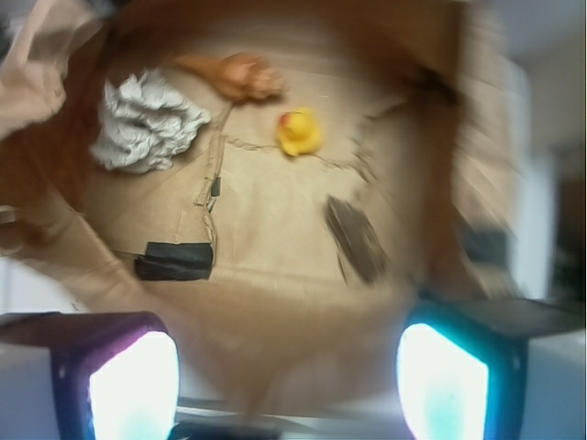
- Along the viewing direction, how far away is the surface at (384, 290)? No need to be exact.
- 21 cm
- How far does the surface at (147, 151) lie from the point of view of this shot? No need to be exact.
- 19 cm
- Depth to the surface at (332, 102), please. No need to be exact.
- 21 cm
- What distance is there between the surface at (284, 146) and the surface at (516, 71)? No need to be exact.
- 20 cm
- What distance is the surface at (516, 71) from the camera at? No need to be exact.
- 22 cm
